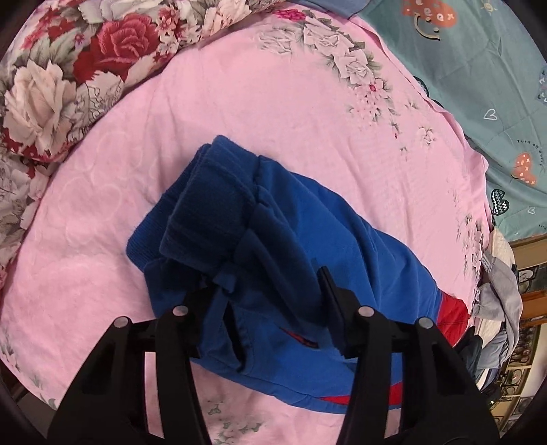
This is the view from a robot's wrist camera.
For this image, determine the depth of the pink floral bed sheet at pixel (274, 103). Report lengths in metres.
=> 0.204m
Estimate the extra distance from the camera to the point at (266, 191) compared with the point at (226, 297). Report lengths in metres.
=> 0.021m
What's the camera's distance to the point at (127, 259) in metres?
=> 0.128m
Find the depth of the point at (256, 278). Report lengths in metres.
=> 0.109m
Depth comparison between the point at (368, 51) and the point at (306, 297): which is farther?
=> the point at (368, 51)
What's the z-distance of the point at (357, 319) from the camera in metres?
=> 0.072m
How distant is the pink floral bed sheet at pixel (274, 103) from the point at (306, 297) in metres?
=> 0.194m
